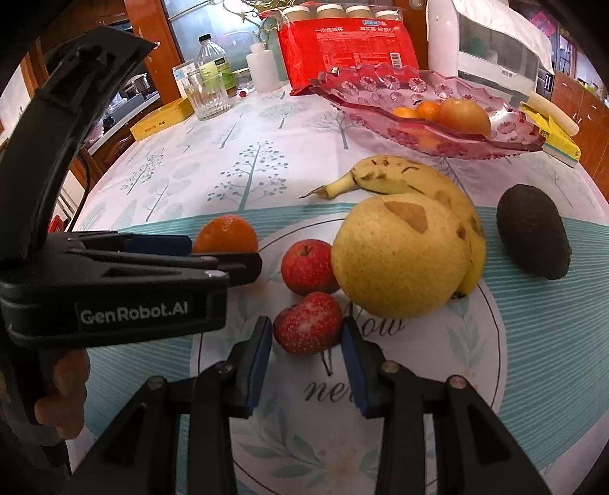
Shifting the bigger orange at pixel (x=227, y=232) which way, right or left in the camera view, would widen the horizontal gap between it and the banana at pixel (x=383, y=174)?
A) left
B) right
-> A
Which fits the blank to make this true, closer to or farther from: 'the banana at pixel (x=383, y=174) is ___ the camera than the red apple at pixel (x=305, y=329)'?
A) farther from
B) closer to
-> A
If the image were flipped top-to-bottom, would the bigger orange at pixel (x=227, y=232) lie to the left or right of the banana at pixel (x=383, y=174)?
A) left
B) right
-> A
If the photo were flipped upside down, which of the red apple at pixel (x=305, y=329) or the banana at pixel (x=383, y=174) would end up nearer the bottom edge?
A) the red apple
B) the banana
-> B
